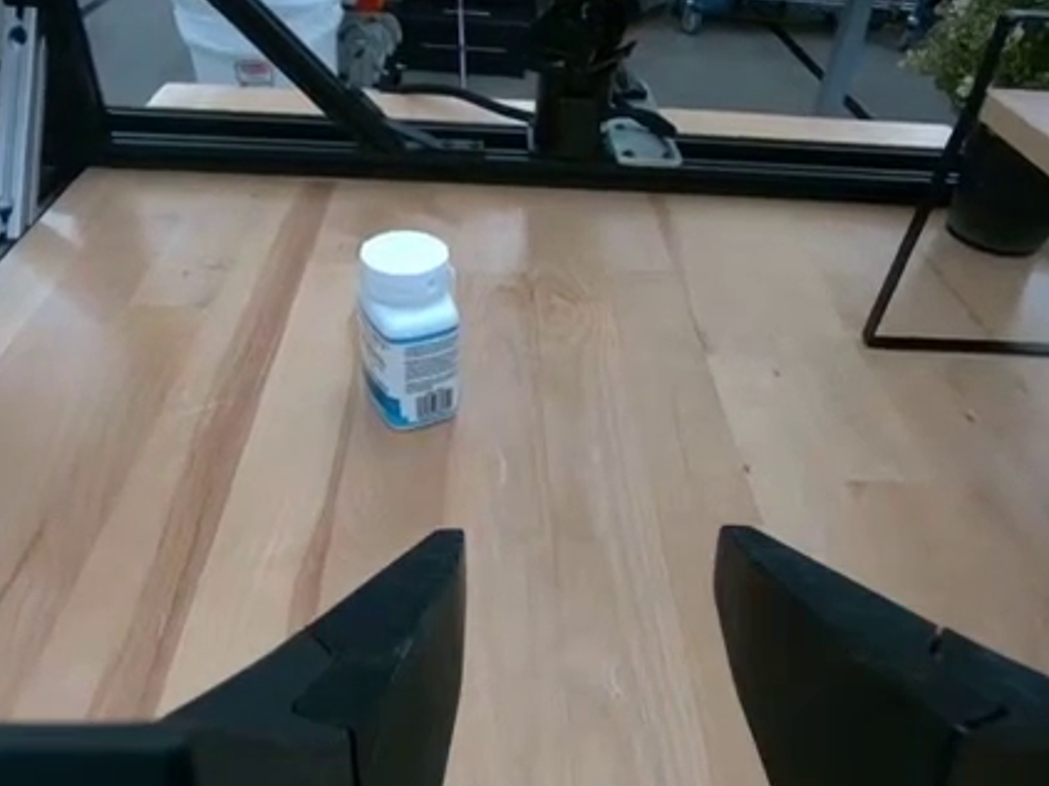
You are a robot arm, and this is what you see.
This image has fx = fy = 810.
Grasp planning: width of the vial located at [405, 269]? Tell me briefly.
About 4.3cm.
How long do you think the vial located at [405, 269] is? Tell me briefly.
Best guess, 9.2cm.
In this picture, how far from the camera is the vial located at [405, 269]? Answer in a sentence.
That's 34.9cm.
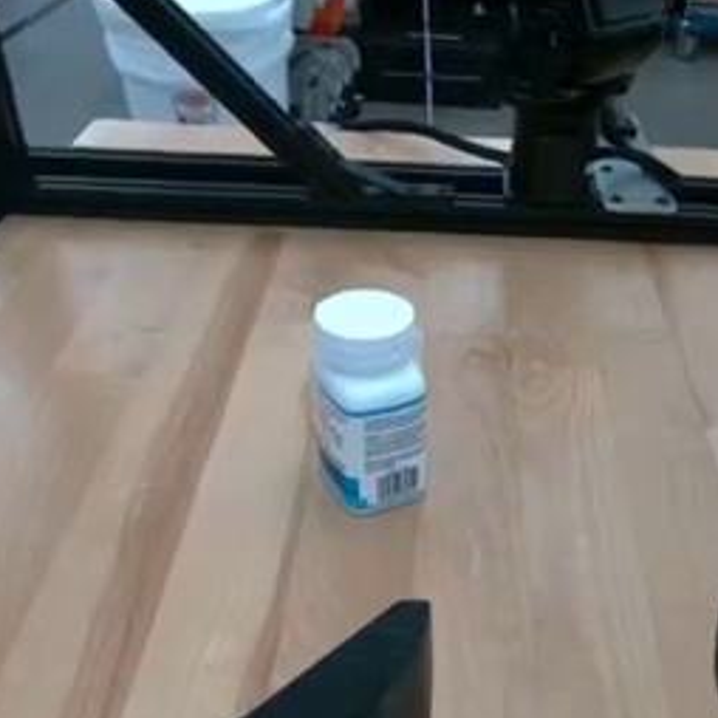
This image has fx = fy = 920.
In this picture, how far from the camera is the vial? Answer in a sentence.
That's 35.7cm.
